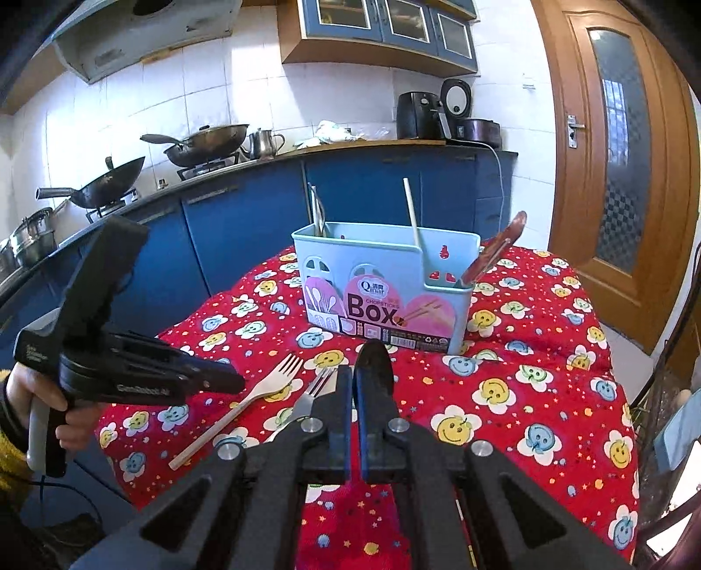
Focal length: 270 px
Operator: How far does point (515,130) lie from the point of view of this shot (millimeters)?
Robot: 1085 mm or so.
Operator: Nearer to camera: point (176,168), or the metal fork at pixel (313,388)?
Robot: Should be the metal fork at pixel (313,388).
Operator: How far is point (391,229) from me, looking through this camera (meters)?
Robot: Depth: 0.285 m.
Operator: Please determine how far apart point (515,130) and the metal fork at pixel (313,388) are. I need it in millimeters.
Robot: Somewhere around 1676 mm.
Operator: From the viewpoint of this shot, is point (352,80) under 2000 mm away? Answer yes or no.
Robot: yes
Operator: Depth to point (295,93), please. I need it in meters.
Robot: 0.992 m, roughly.
